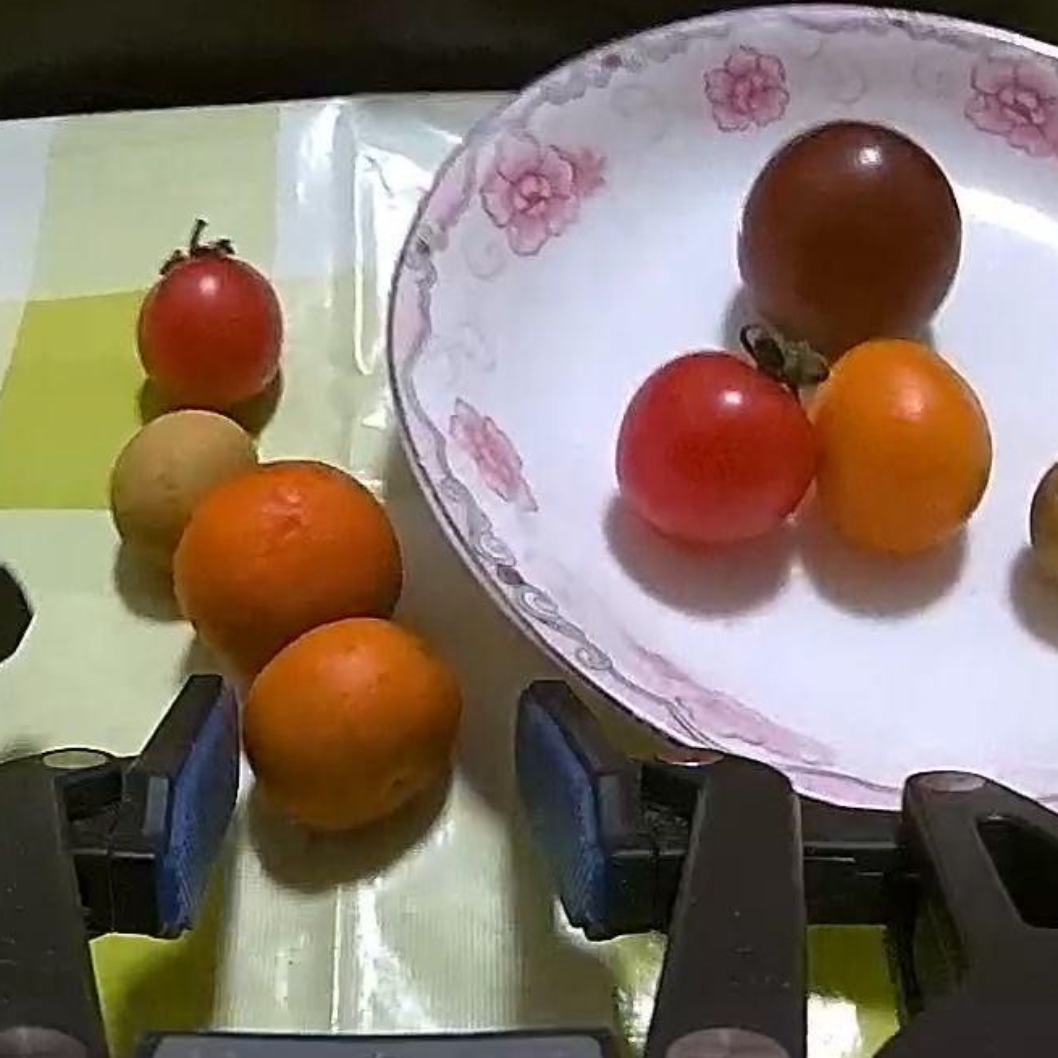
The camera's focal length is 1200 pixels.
As the camera sees it, on which side, left or right, is the small orange fruit at pixel (351, 721) free to be touched without a sideways swipe also catching the dark tomato at pixel (852, 228)?
left

Were the wrist camera rolled upside down about its lens axis, would the small orange fruit at pixel (351, 721) show up to the right or left of the dark tomato at pixel (852, 228)?
right

